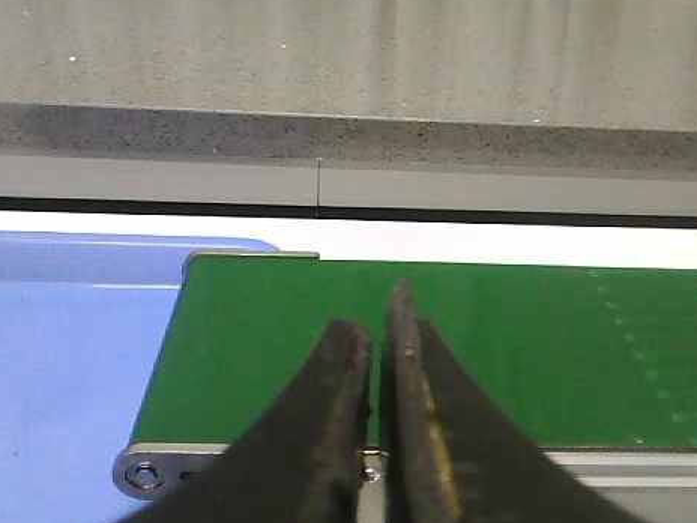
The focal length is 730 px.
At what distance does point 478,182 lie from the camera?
0.61 meters

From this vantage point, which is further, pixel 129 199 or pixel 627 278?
pixel 129 199

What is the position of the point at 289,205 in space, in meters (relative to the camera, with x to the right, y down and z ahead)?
(-0.050, -0.048, 0.627)

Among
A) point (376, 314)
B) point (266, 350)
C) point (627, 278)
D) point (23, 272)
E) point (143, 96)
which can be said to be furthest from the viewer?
point (143, 96)

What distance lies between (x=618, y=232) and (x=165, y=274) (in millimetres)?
375

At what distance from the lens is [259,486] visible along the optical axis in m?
0.07

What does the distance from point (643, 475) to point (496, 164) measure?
322mm

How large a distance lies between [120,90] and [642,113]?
1.439ft

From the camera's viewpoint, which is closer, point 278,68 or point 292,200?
point 292,200

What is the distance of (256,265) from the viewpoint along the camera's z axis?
437mm

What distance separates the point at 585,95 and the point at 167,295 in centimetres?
40.6

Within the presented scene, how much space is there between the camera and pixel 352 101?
0.61 m

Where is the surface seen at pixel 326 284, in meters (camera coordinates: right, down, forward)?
(-0.012, 0.013, 0.426)

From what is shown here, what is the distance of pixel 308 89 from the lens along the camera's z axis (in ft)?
2.08

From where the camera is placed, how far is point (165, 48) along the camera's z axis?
0.72 meters

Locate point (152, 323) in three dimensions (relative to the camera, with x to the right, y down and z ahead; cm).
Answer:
(-12.7, 4.0, 49.3)

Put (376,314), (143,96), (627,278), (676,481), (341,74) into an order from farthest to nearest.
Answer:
(341,74) → (143,96) → (627,278) → (376,314) → (676,481)

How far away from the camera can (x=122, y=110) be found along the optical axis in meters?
0.57

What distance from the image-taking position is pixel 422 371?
3.84 inches

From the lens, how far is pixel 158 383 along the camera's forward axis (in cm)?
35.1

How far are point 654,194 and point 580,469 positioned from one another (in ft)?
1.19

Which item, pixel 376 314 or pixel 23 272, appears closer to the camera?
pixel 376 314

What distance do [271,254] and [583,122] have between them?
0.991 ft
